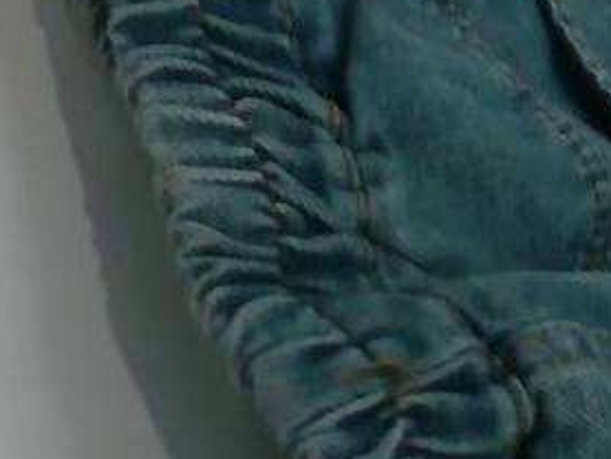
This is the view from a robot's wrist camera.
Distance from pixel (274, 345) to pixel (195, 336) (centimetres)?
About 2.5 centimetres
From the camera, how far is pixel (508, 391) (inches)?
About 8.8 inches
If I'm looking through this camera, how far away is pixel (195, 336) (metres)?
About 0.243 metres
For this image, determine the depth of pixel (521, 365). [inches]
About 9.0 inches
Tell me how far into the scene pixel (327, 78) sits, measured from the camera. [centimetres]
About 26.9 centimetres
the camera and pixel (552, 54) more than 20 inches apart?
No
